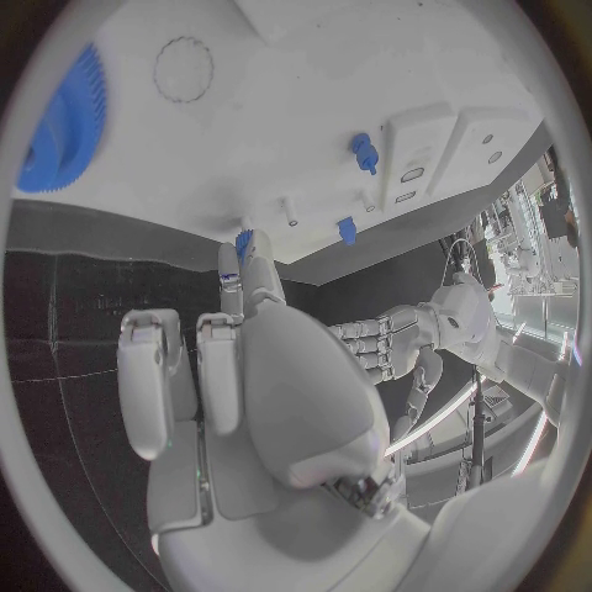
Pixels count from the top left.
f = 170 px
### How much distance separates the camera from pixel [416, 209]?
About 21.0 centimeters from the camera.

### At what distance from the camera does pixel [341, 248] appear?
Its depth is about 32.4 centimeters.

### So how far away from us is pixel [391, 131] in this picture?
8.4 centimeters from the camera.

### what's the real distance pixel [391, 131] to pixel [411, 423]
Roughly 24.6 centimeters.

### What's the distance from my viewpoint to pixel [232, 237]?
About 17.3 centimeters.

### What's the spatial distance between pixel [416, 209] and pixel [341, 248]?
About 15.6 centimeters.

### How far into the scene is pixel [168, 227], counting from the camera?
It's roughly 12.0 centimeters from the lens.

